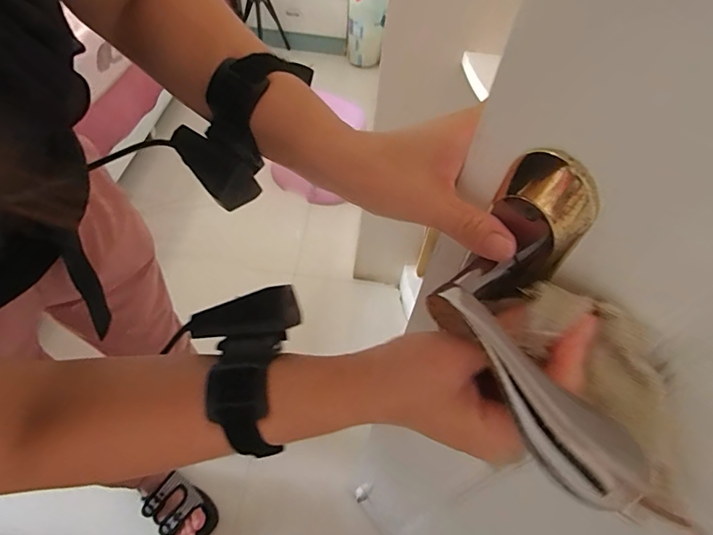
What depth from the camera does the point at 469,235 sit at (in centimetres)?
23.8

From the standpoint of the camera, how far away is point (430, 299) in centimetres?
23.1

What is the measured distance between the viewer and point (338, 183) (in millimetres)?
274

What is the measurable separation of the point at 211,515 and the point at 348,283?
737 millimetres

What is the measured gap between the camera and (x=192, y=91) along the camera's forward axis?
31.7 cm

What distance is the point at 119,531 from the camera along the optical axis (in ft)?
3.22

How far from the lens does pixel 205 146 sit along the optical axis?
305 mm

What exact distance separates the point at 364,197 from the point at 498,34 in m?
0.62

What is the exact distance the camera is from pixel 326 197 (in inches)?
62.76

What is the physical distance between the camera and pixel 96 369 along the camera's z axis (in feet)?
0.93

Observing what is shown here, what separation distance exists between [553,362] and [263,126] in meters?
0.21

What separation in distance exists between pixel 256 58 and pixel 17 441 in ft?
0.85

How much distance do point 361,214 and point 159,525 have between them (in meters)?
1.06

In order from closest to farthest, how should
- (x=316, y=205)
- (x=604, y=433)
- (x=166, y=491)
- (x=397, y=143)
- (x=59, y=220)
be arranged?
(x=604, y=433) → (x=397, y=143) → (x=59, y=220) → (x=166, y=491) → (x=316, y=205)

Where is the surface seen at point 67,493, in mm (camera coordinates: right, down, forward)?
(-649, 508, 1004)

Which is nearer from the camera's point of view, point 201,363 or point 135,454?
point 135,454

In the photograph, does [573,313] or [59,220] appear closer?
[573,313]

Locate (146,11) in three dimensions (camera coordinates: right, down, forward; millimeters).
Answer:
(-136, -165, 288)

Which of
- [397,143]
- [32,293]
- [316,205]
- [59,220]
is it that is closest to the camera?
[397,143]

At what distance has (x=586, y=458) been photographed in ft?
0.64

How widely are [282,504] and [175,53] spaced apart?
1088 mm

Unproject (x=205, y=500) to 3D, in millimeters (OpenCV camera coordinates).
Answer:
(-350, 539, 1033)

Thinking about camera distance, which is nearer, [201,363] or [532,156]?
[532,156]
